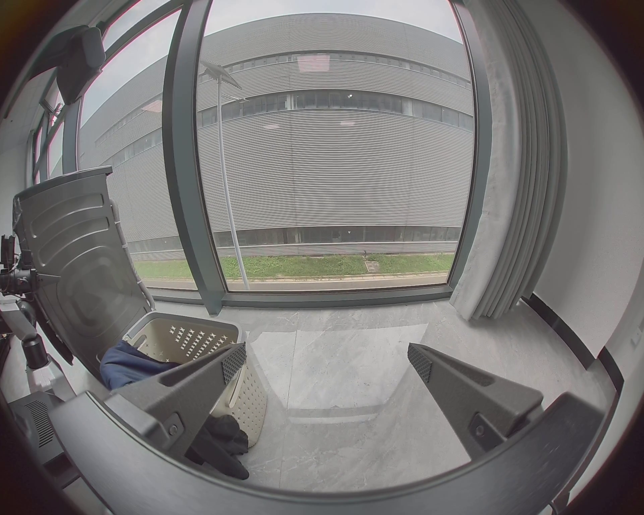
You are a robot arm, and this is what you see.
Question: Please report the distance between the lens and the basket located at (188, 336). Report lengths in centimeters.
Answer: 42.9 centimeters

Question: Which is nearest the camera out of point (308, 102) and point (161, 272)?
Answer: Point (308, 102)

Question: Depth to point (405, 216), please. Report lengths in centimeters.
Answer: 82.8 centimeters

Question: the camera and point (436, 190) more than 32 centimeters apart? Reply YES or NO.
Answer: YES

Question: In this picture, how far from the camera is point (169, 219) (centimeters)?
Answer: 77.0 centimeters

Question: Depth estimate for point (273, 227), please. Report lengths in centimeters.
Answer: 84.5 centimeters

